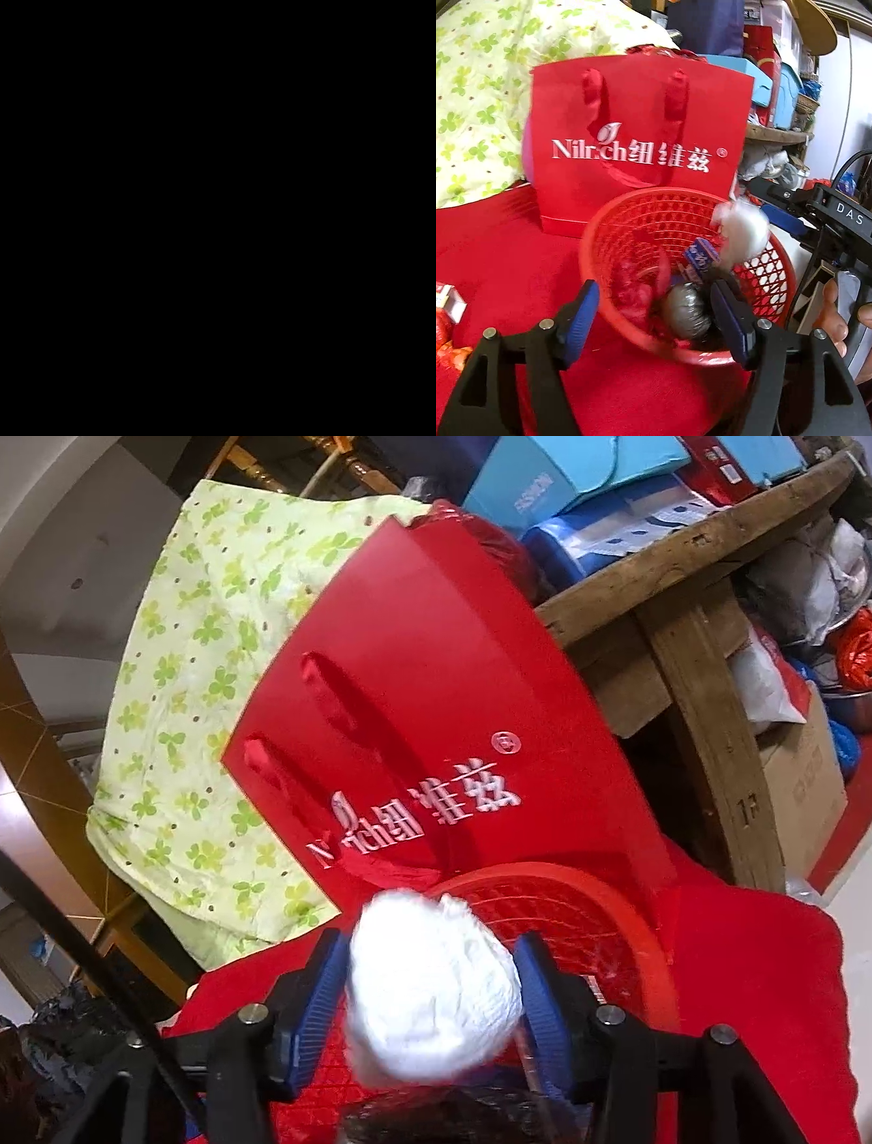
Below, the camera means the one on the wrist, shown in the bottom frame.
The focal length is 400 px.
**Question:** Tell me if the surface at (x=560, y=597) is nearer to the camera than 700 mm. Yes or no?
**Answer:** Yes

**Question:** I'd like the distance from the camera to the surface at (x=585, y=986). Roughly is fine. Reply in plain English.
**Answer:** About 90 mm from the camera.

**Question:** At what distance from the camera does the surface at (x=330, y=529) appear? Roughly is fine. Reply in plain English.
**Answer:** It's 592 mm away.

